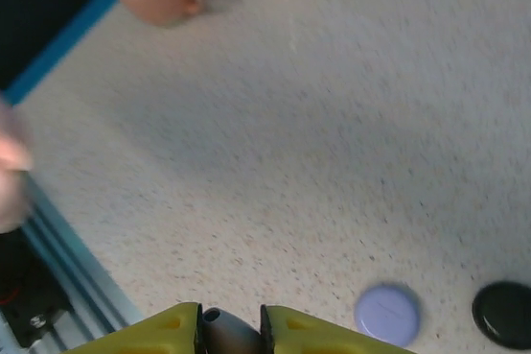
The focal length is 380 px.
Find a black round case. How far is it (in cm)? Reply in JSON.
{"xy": [505, 315], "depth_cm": 27.0}
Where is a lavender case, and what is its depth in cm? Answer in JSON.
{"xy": [387, 313], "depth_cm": 29.5}
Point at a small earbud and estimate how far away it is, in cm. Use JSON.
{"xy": [227, 345], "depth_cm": 8.3}
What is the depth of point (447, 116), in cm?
36.1
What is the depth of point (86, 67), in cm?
58.3
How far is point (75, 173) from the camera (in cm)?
49.8
